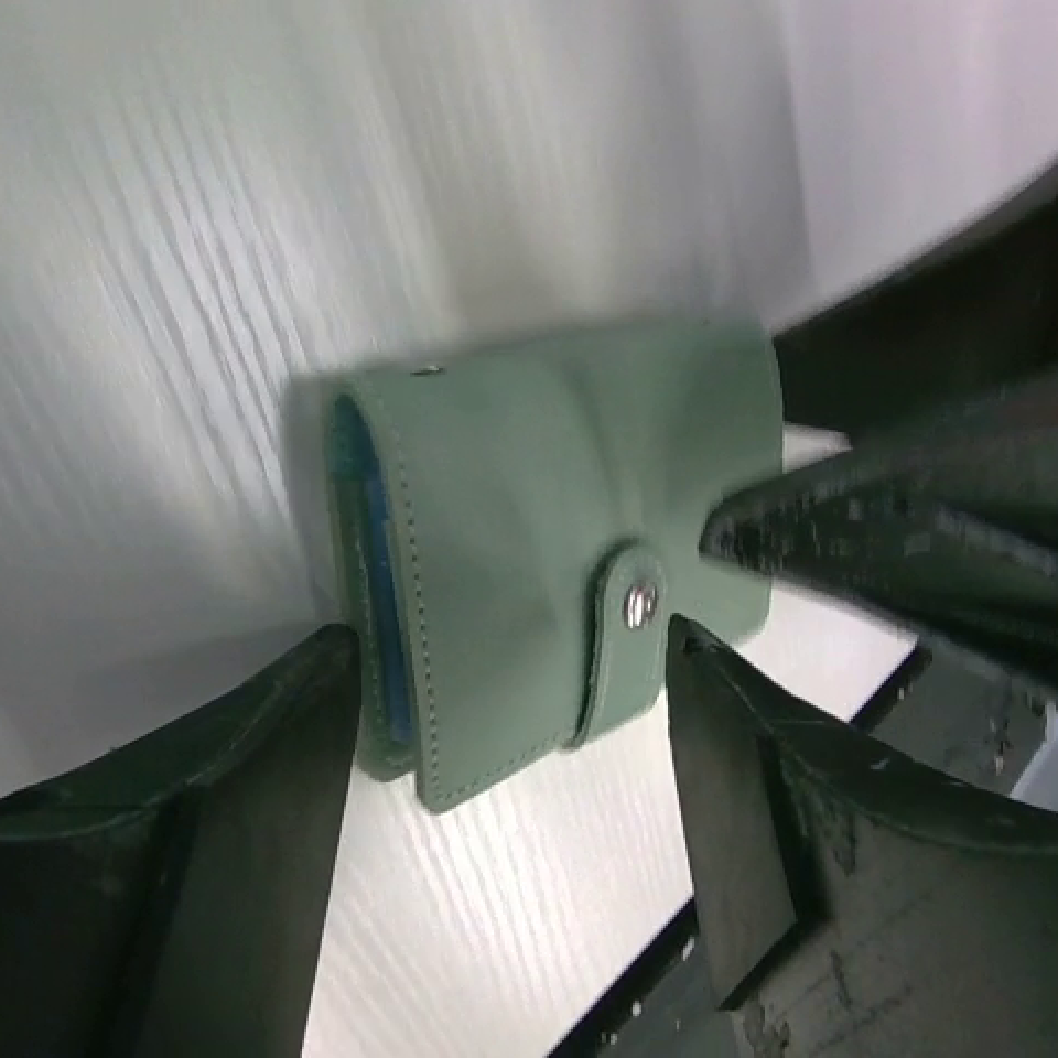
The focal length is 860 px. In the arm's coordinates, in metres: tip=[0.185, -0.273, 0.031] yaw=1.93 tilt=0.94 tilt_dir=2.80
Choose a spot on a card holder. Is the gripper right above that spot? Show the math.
Card holder: at (536, 486)
Spot straight below the gripper: (494, 635)
Error right in the picture: about 0.009 m
Error up in the picture: about 0.025 m
Picture right, in the arm's axes = (cos(yaw), sin(yaw)) = (cos(1.93), sin(1.93)) = (-0.352, 0.936)
Picture up, in the arm's axes = (-sin(yaw), cos(yaw)) = (-0.936, -0.352)
Move = error right * picture right + error up * picture up = 0.009 * (-0.352, 0.936) + 0.025 * (-0.936, -0.352) = (-0.027, 0.000) m
Goal = tip + move = (0.185, -0.273) + (-0.027, 0.000) = (0.158, -0.273) m
Distance to move = sqrt((-0.027)^2 + 0.000^2) = 0.027 m
Lined up (within 0.02 m)? 0.027 >= 0.02, so no
